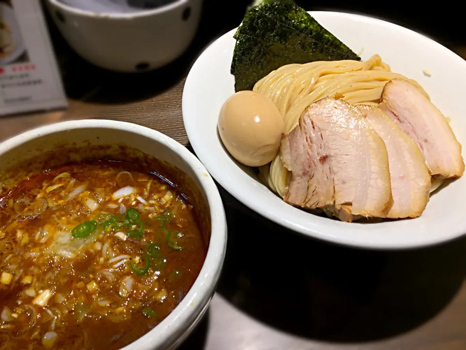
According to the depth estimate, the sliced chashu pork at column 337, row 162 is 0.348 m from the camera.
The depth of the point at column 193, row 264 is 0.302 m.
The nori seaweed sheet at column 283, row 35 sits 0.408 m from the camera.
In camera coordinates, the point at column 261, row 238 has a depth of 0.372 m.
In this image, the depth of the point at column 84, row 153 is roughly 0.334 m.
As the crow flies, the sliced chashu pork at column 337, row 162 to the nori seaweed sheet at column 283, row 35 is 0.117 m.
